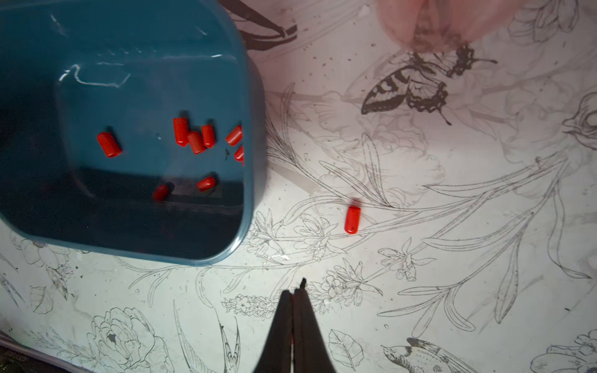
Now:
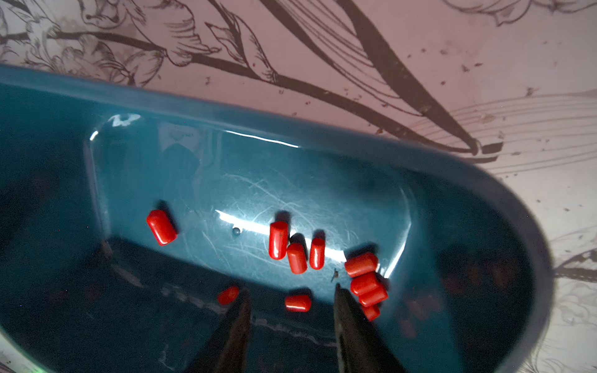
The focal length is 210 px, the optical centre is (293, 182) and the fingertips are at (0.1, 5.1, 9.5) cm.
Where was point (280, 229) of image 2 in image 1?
[181, 121]
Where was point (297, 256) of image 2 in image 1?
[193, 138]
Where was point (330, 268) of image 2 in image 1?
[221, 148]
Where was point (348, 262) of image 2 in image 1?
[228, 136]
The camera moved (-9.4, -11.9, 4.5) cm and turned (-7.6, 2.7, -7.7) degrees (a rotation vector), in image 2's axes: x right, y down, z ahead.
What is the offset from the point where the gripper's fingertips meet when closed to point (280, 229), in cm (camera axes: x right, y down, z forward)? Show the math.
Match in image 1: (181, 121)
Lens distortion: small
Without the rotation = (181, 121) rotated by (7.6, -2.7, 7.7) degrees = (173, 71)
Disparity in y = 71 − 229 = -158 px
Pixels from centre = 71 − 182 = -111 px
Depth = (focal length × move down − pixels from centre × move ahead) ÷ disparity = (210 × (-11.9) − (-111) × 4.5) ÷ (-158) = (-2499 − (-499.5)) ÷ (-158) = -1999.5 ÷ (-158) = 12.7 cm
Right of the camera = (x − centre x) × depth ÷ focal length = (280 − 293) × 12.7 ÷ 210 = -0.8 cm
Down from the camera = (y − centre y) × depth ÷ focal length = (229 − 182) × 12.7 ÷ 210 = 2.8 cm
Offset = (right, down, depth) − fingertips = (-0.8, 2.8, 12.7) − (0.1, 5.1, 9.5) = (-0.9, -2.3, 3.2) cm
Between the fingers? no
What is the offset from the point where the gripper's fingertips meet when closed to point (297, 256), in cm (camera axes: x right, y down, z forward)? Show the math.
Match in image 1: (193, 138)
Lens distortion: small
Without the rotation = (193, 138) rotated by (7.6, -2.7, 7.7) degrees = (185, 92)
Disparity in y = 92 − 256 = -164 px
Pixels from centre = 92 − 182 = -90 px
Depth = (focal length × move down − pixels from centre × move ahead) ÷ disparity = (210 × (-11.9) − (-90) × 4.5) ÷ (-164) = (-2499 − (-405)) ÷ (-164) = -2094 ÷ (-164) = 12.8 cm
Right of the camera ≈ 0.2 cm
Down from the camera ≈ 4.2 cm
Offset = (right, down, depth) − fingertips = (0.2, 4.2, 12.8) − (0.1, 5.1, 9.5) = (0.1, -0.9, 3.3) cm
Between the fingers? no
